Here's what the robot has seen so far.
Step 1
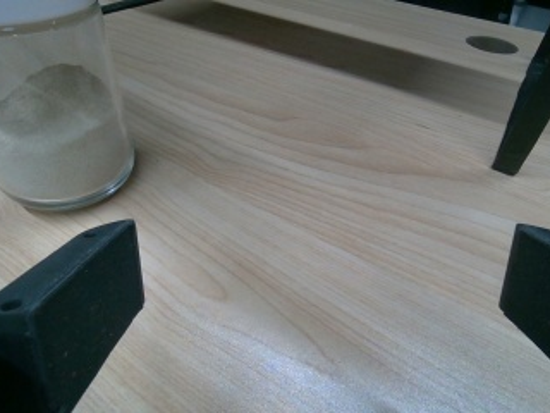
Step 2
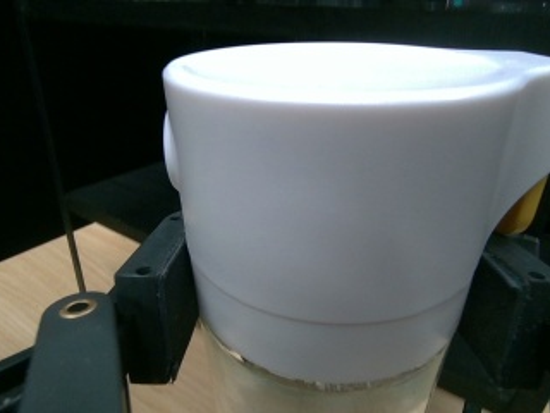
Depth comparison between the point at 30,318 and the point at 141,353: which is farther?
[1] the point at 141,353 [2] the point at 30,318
2
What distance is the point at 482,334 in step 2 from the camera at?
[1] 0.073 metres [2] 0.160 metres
1
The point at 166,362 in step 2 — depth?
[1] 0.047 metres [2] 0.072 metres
2
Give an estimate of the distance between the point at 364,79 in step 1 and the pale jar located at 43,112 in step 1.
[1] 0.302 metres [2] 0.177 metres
2
